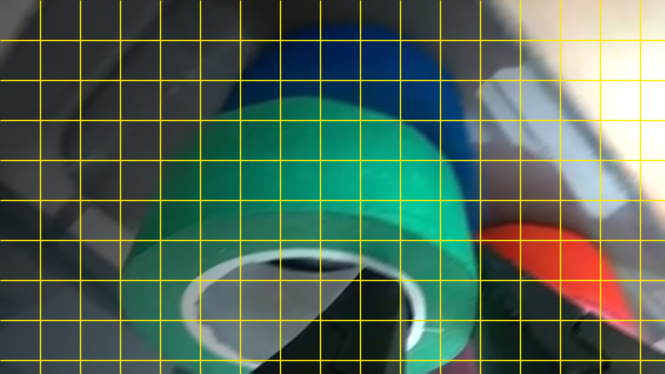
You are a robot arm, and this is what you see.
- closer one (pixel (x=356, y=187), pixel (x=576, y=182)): Pixel (x=356, y=187).
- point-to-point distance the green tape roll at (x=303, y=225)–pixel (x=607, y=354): 4cm.
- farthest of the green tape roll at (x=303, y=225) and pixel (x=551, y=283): Pixel (x=551, y=283).
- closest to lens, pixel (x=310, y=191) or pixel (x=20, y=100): Pixel (x=310, y=191).
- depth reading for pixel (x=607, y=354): 6cm.
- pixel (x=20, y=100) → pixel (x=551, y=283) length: 14cm.
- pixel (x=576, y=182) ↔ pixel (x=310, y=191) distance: 9cm.
